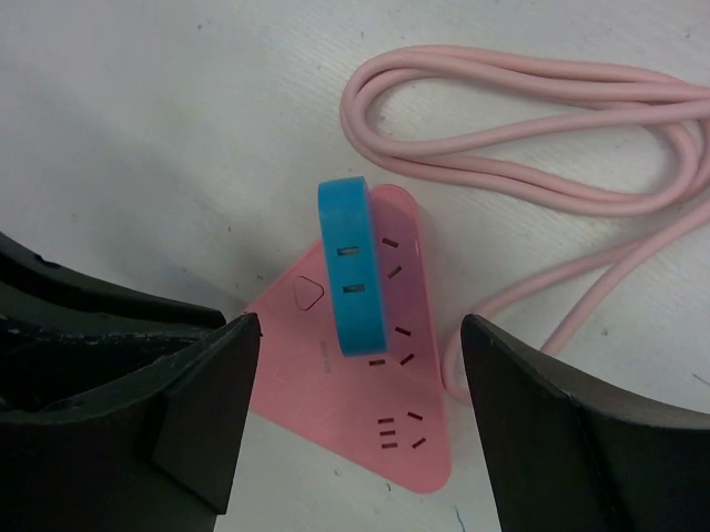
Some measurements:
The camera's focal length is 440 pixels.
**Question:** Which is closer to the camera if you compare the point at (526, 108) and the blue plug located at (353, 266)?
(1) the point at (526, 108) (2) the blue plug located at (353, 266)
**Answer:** 2

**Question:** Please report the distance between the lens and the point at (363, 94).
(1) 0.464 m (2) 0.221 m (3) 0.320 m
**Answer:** 2

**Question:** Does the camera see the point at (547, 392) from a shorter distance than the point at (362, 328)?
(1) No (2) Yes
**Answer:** 2

